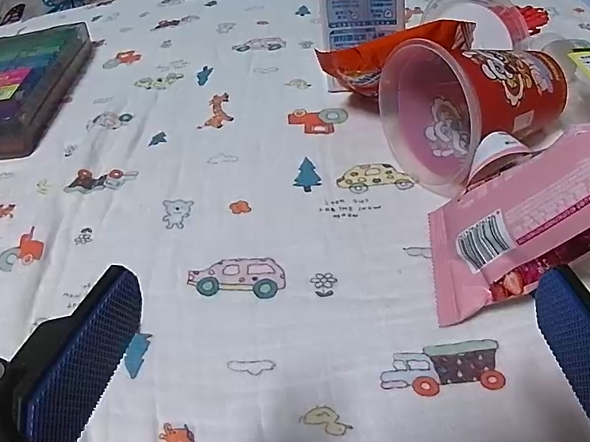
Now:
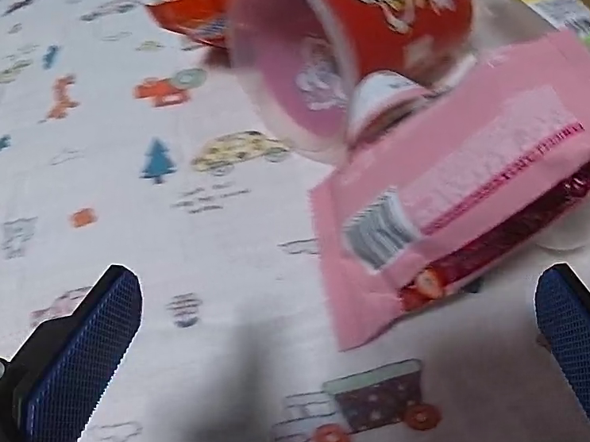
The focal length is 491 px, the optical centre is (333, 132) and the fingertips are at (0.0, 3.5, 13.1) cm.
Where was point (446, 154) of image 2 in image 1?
[537, 191]
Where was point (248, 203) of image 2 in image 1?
[379, 216]
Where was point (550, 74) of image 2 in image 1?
out of view
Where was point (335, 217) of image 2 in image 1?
[448, 232]
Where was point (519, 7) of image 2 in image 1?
out of view
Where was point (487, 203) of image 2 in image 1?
[561, 225]
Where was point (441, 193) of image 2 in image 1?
[532, 216]
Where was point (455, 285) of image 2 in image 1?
[530, 286]
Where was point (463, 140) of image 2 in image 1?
[550, 183]
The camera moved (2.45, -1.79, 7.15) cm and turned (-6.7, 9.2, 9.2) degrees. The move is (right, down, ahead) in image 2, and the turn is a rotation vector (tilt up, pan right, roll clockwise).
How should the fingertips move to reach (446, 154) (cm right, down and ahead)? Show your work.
Match in image 1: (537, 191)
Lens distortion: noticeable, but triangulation still works here
Without the rotation = (537, 191) rotated by (6.7, -9.2, -9.2) degrees = (451, 107)
Parallax in y = 107 - 154 = -47 px
Pixels from centre = 107 - 132 = -25 px
Depth = (focal length * move down - pixels from centre * move ahead) / parallax = (491 * (-1.79) - (-25) * 7.15) / (-47) = (-878.89 - (-178.75)) / (-47) = -700.14 / (-47) = 14.9 cm
Right of the camera = (x - centre x) * depth / focal length = (446 - 333) * 14.9 / 491 = 3.4 cm
Down from the camera = (y - centre y) * depth / focal length = (154 - 132) * 14.9 / 491 = 0.7 cm
From the fingertips = (right, down, depth) - fingertips = (3.4, 0.7, 14.9) - (0.0, 3.5, 13.1) = (3.4, -2.8, 1.8) cm
Would the fingertips close on that exact spot? no
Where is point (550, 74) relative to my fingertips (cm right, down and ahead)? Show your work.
Match in image 1: out of view, so can't triangulate
Depth by eye ~ 13.7 cm
Right of the camera ~ 6.6 cm
Down from the camera ~ -1.7 cm
From the fingertips = (right, down, depth) - fingertips = (6.6, -1.7, 13.7) - (0.0, 3.5, 13.1) = (6.6, -5.2, 0.6) cm
Would the fingertips close on that exact spot? no
